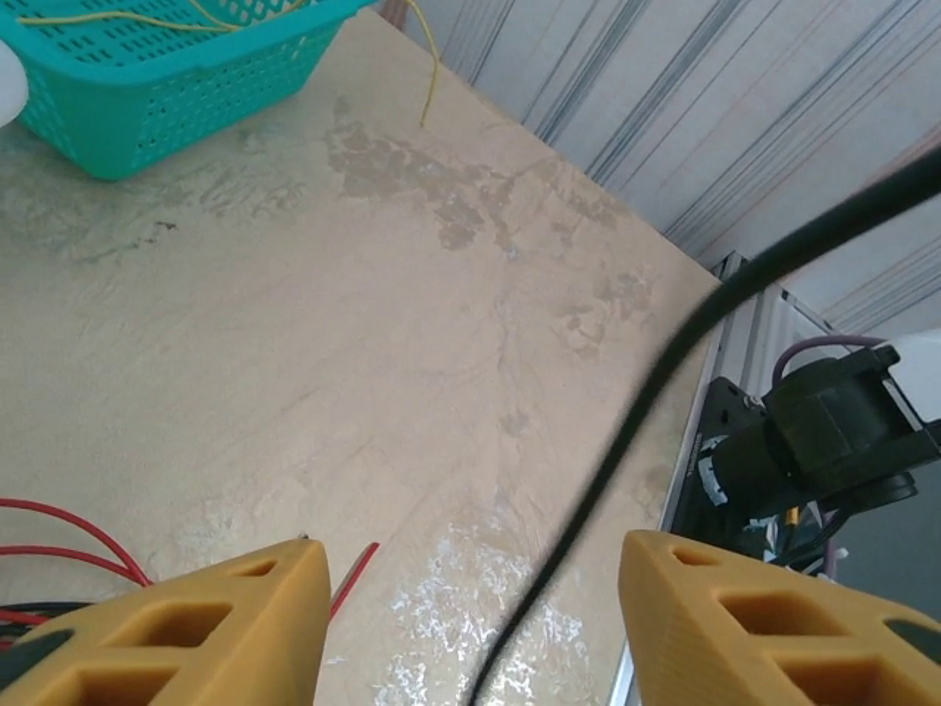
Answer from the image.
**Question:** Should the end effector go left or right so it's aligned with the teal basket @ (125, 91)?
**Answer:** Left

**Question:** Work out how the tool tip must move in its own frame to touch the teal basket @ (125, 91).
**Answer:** Left 6.3 inches, up 2.5 inches, forward 8.6 inches

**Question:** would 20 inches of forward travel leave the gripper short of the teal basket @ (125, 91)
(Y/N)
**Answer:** N

